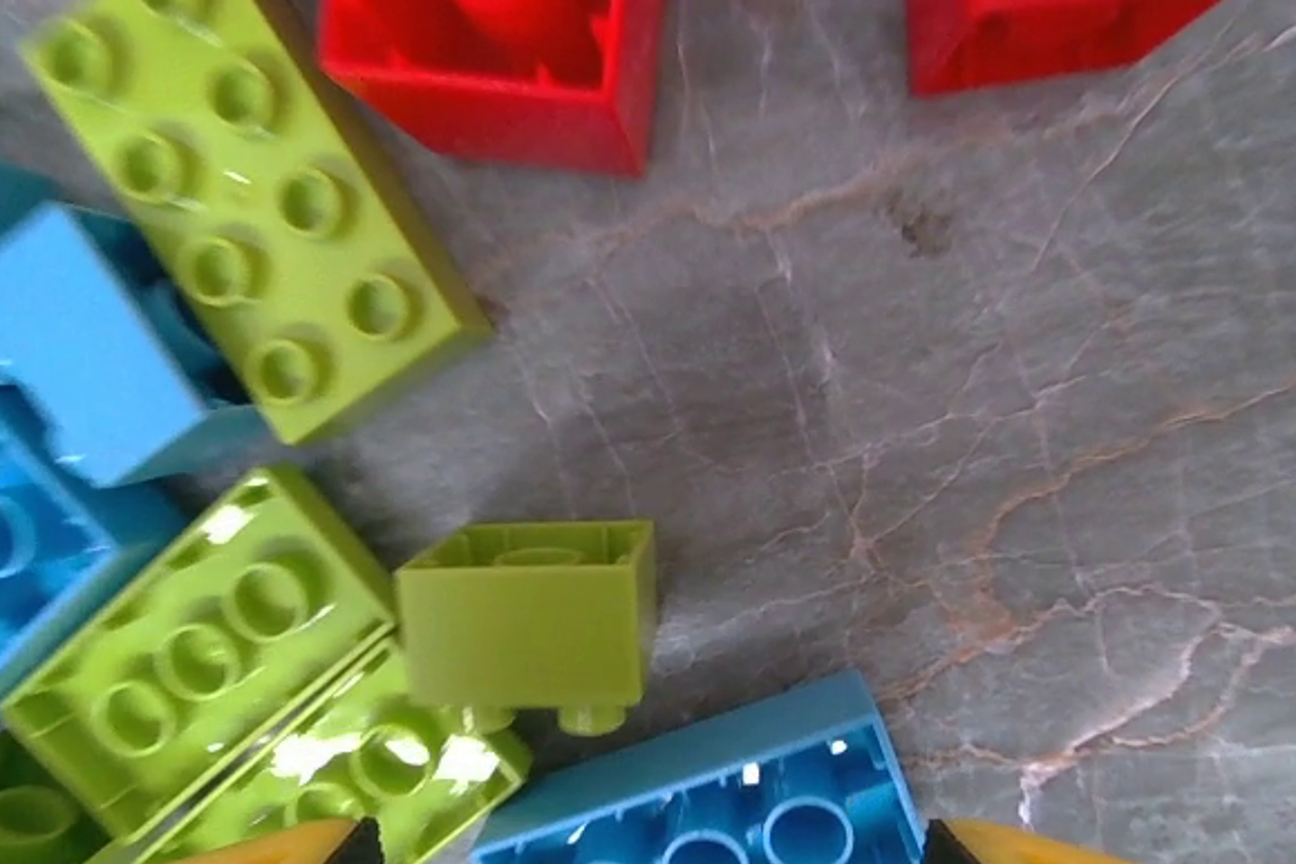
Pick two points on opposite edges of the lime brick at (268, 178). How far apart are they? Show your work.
Real span ≈ 3.3 cm
Edges: (157, 249), (359, 120)
Span in pixels = √((359 - 157)² + (249 - 120)²) = 240 px
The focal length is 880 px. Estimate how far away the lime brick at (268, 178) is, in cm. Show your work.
Depth = focal length · real span / span in pixels = 880 · 3.3 / 240 = 12.1 cm
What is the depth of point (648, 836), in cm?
13.8
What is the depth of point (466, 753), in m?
0.142
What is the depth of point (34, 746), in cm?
14.1
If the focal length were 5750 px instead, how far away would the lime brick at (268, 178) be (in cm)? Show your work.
Depth = focal length · real span / span in pixels = 5750 · 3.3 / 240 = 79.1 cm
